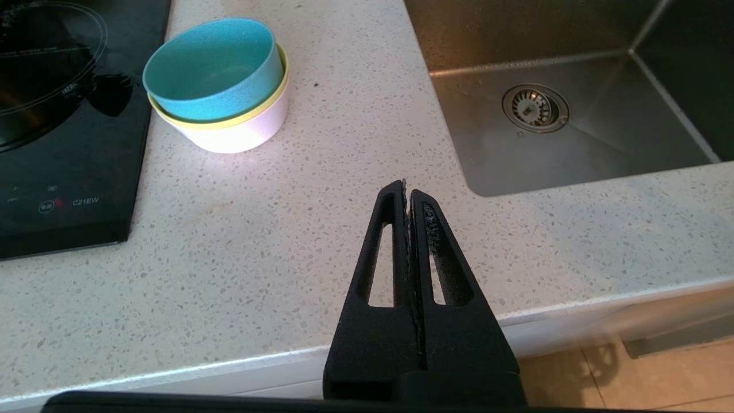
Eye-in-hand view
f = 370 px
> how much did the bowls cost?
Can't tell from a photo.
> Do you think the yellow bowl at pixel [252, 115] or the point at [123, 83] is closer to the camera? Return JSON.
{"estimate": "yellow bowl at pixel [252, 115]"}
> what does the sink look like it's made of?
It looks like stainless steel.
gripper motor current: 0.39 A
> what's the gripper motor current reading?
0.39 A
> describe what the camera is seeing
A black gripper is over a speckled kitchen counter, with a stack of colourful bowls beside a black cooktop on the left and a sink on the right.
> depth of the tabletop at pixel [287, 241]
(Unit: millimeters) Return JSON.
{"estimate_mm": 311}
